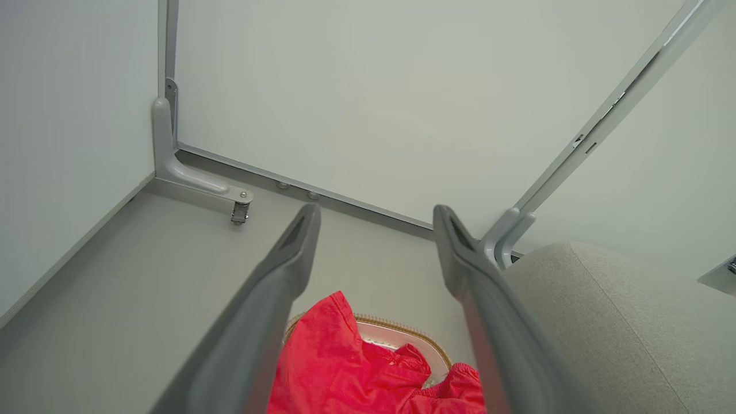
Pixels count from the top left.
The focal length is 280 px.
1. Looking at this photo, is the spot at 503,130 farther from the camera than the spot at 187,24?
Yep.
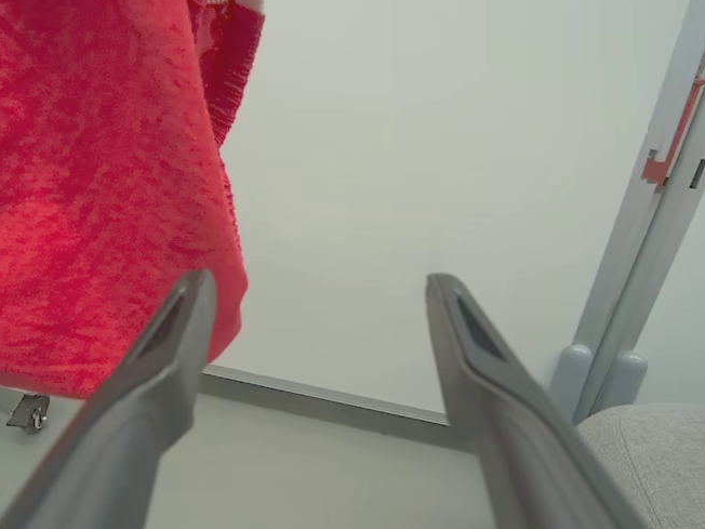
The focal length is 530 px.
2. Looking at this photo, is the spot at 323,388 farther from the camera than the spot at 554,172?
Yep.
